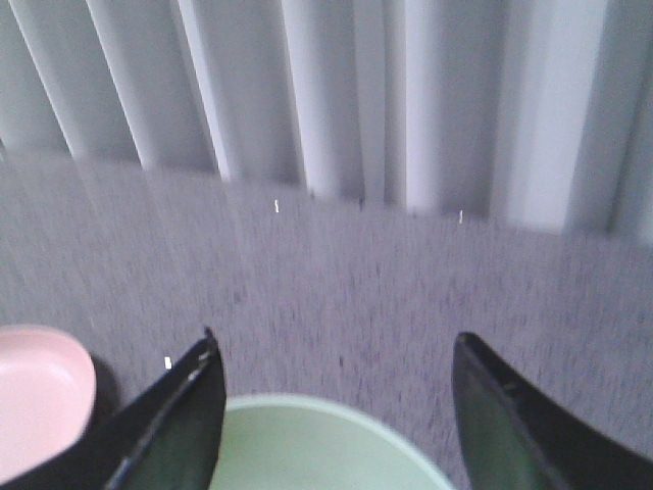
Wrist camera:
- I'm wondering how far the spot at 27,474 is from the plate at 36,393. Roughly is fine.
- 37 cm.
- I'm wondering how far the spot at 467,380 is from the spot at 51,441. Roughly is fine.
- 35 cm.
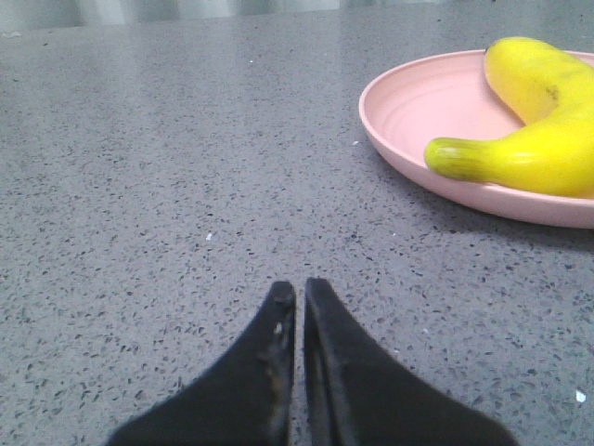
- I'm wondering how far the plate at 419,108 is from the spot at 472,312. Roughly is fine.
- 18 cm.
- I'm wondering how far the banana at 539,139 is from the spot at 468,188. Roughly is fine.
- 3 cm.
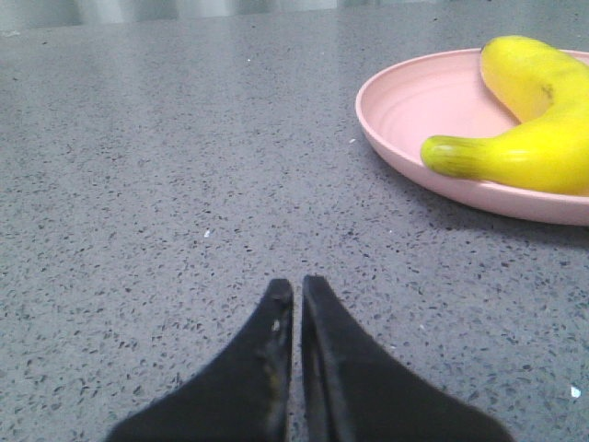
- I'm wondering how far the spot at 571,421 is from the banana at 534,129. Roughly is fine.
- 11 cm.
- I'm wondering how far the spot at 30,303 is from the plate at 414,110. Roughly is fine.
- 25 cm.
